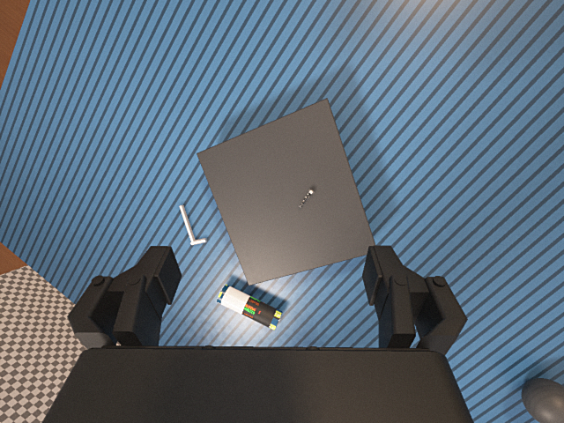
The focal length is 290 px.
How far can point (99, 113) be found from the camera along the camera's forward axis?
315 mm

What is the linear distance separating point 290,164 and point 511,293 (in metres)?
0.236

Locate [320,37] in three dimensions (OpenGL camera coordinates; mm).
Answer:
(34, 154, -253)

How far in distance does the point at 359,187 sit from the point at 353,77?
9.8 cm

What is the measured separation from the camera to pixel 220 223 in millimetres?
312

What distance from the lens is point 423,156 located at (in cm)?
25.5

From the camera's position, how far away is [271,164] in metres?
0.247

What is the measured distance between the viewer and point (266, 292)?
0.317 meters

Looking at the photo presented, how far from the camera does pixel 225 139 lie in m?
0.291

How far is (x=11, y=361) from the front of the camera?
1.519 ft

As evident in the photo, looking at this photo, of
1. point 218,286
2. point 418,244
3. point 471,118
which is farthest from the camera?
point 218,286

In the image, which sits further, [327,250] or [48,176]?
[48,176]

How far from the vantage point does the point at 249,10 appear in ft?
0.855

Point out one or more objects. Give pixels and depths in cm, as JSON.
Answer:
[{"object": "bolt", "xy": [307, 197], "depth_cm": 24.3}, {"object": "ball", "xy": [544, 400], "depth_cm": 24.8}, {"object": "hex key", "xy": [189, 229], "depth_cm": 31.7}, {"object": "box", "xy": [274, 191], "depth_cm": 25.2}, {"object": "battery", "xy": [249, 307], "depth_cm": 30.4}]

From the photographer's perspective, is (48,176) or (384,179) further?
(48,176)

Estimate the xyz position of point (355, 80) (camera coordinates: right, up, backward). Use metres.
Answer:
(0.065, 0.116, -0.254)

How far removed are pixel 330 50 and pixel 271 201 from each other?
5.64 inches

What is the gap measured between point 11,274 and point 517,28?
844 millimetres
